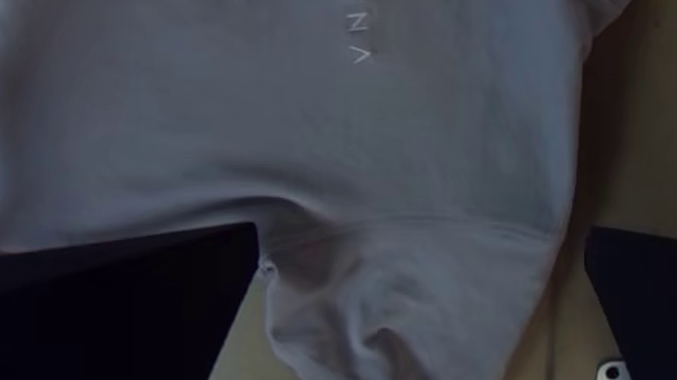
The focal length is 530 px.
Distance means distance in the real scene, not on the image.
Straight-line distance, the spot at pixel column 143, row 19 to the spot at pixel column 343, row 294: 20.6 cm.
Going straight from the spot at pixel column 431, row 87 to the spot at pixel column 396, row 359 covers 16.1 cm.
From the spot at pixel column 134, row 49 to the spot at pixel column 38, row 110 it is 12.7 cm.
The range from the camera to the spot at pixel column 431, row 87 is 24.6 cm.
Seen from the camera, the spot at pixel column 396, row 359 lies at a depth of 30.0 cm.
